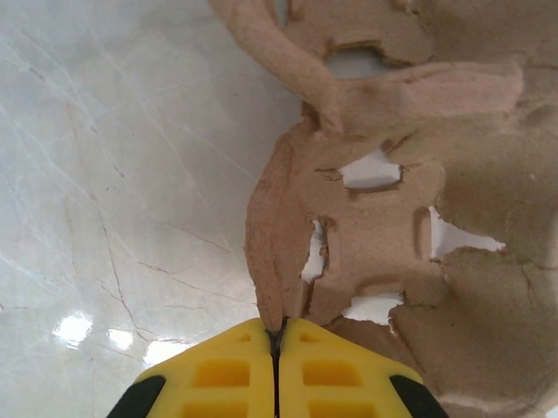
Does the brown pulp cup carrier seen at (392,218) lie closer than 6 in to the tips of the claw?
Yes
